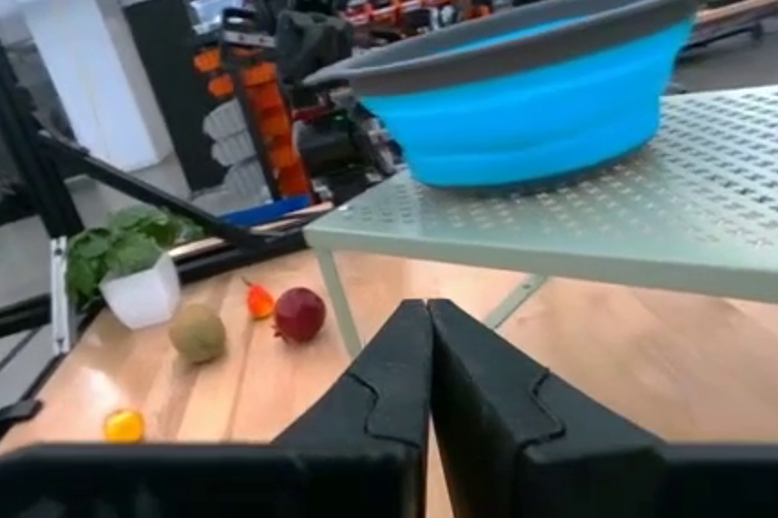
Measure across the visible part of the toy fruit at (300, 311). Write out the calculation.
True size ≈ 4.7 cm
Opposite edges: (300, 288), (300, 341)
Size in pixels = 341 - 288 = 53 px
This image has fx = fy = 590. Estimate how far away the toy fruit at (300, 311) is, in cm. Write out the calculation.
Depth = focal length * true size / size in pixels = 590 * 4.7 / 53 = 52.3 cm
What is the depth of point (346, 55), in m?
0.574
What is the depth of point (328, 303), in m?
0.603
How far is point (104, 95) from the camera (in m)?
5.030
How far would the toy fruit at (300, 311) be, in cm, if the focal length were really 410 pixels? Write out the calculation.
Depth = focal length * true size / size in pixels = 410 * 4.7 / 53 = 36.4 cm
